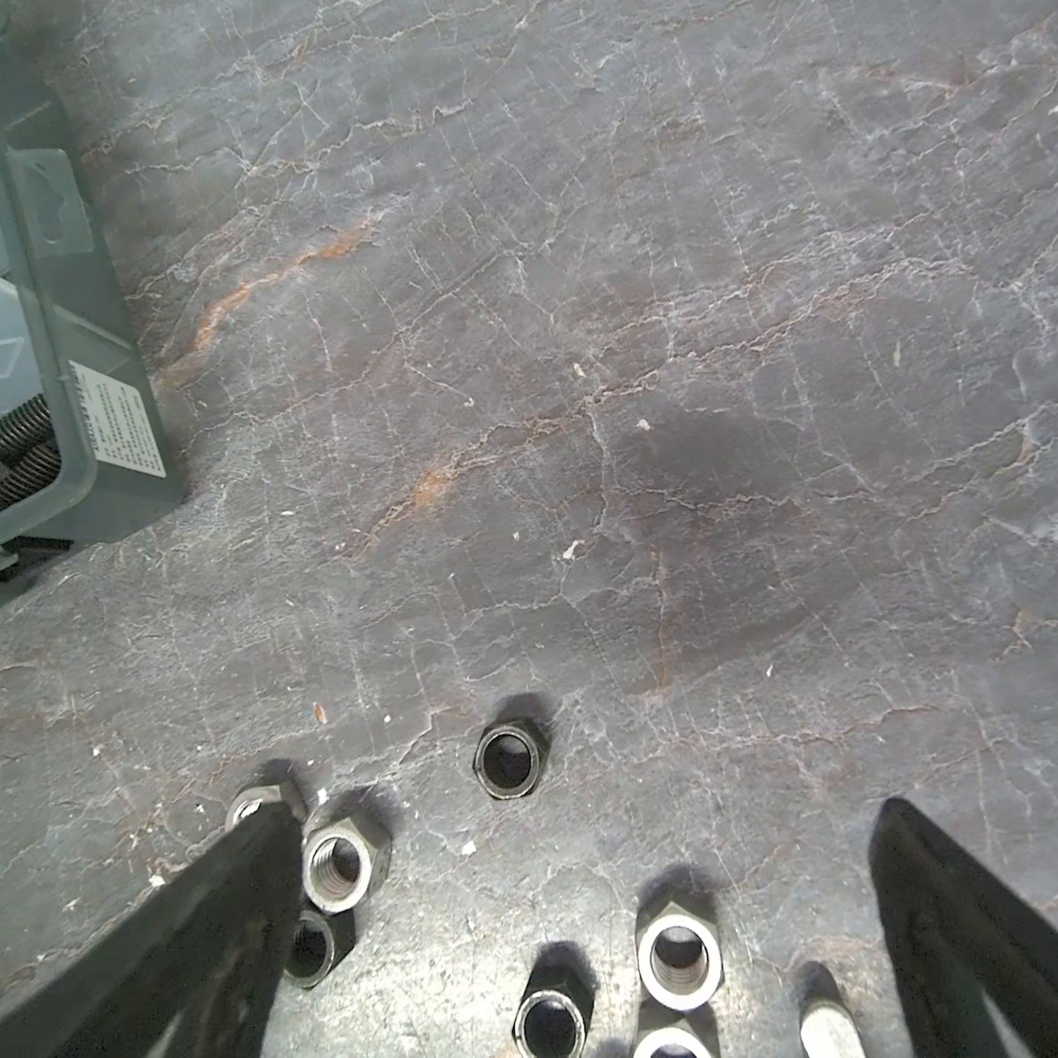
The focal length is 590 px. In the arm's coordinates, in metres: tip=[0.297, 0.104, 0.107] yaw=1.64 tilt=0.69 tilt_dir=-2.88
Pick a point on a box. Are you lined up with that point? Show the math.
Box: at (70, 384)
Going straight down, the gripper lands at: (625, 742)
Gap right in the image ≈ -0.167 m
Gap up in the image ≈ 0.103 m
Image right, in the arm's axes = (cos(yaw), sin(yaw)) = (cos(1.64), sin(1.64)) = (-0.069, 0.998)
Image up, in the arm's axes = (-sin(yaw), cos(yaw)) = (-0.998, -0.069)
Move = gap right × image right + gap up × image up = -0.167 × (-0.069, 0.998) + 0.103 × (-0.998, -0.069) = (-0.091, -0.174) m
New position = tip + move = (0.297, 0.104) + (-0.091, -0.174) = (0.206, -0.070) m
Distance to move = √((-0.091)² + (-0.174)²) = 0.196 m
Lined up (within 0.02 m)? 0.196 ≥ 0.02, so no
